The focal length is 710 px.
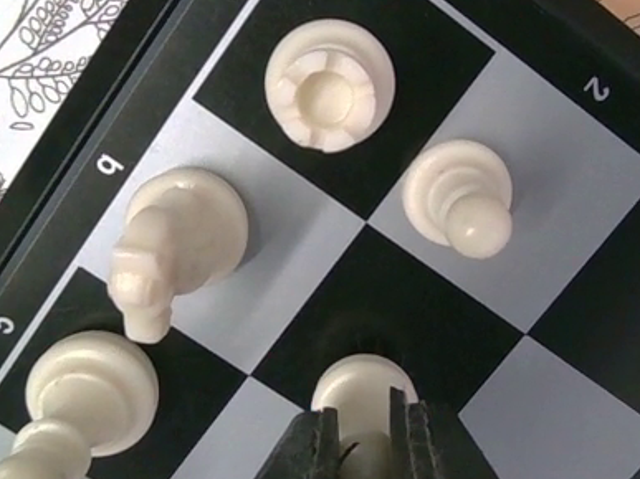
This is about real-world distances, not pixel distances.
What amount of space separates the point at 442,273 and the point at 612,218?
27 millimetres

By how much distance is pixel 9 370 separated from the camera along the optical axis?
118 mm

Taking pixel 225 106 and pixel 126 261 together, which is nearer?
pixel 126 261

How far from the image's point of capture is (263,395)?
0.117m

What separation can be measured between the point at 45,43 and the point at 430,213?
0.070 metres

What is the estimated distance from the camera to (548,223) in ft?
0.350

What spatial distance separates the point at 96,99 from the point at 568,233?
7.3cm

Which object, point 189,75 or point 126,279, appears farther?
point 189,75

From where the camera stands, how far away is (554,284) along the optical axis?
110mm

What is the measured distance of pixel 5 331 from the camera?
11.6 cm

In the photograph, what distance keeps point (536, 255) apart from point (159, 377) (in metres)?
0.063

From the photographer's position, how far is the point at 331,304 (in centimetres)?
11.2

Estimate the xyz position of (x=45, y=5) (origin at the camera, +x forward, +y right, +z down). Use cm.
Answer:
(11.6, -4.5, -3.8)

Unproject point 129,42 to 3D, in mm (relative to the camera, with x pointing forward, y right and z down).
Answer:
(102, -27, -28)

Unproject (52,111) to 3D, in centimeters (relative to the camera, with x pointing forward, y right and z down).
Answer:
(12.2, -4.5, -2.2)

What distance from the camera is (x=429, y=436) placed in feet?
0.270

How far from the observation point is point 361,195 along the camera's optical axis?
4.19 inches

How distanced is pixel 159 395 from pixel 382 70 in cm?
6.3

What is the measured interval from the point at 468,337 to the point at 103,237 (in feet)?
0.193

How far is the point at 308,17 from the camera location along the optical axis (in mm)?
99
